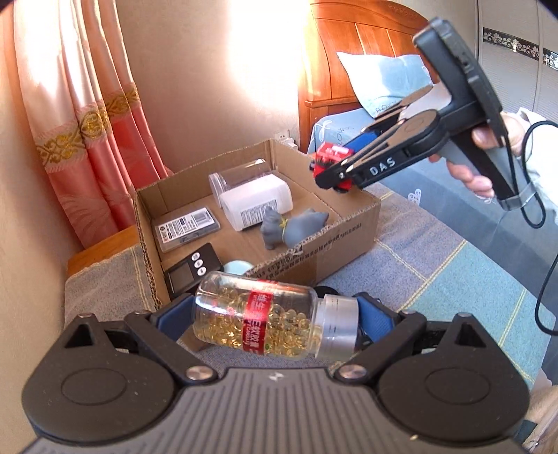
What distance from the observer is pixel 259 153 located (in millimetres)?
438

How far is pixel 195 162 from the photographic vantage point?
1075 millimetres

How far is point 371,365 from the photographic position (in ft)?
0.20

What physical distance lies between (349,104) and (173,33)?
83.7cm

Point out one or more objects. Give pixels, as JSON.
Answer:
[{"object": "clear capsule bottle", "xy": [265, 320]}]

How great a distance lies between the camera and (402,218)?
36.5cm

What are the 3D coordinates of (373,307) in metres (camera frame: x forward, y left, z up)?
(0.117, -0.048, -0.035)

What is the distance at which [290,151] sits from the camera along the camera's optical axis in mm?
398

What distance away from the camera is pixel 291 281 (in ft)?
0.83

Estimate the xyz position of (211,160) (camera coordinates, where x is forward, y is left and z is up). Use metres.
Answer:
(0.397, 0.103, 0.119)

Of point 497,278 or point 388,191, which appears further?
point 388,191

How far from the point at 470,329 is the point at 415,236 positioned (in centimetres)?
29.5

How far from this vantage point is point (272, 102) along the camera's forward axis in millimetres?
1114

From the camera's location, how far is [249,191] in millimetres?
340

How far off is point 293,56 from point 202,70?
0.38 metres

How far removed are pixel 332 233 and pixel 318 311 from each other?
0.13 m

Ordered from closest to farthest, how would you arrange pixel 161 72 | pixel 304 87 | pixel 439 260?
pixel 439 260
pixel 161 72
pixel 304 87

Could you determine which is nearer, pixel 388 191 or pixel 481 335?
pixel 481 335
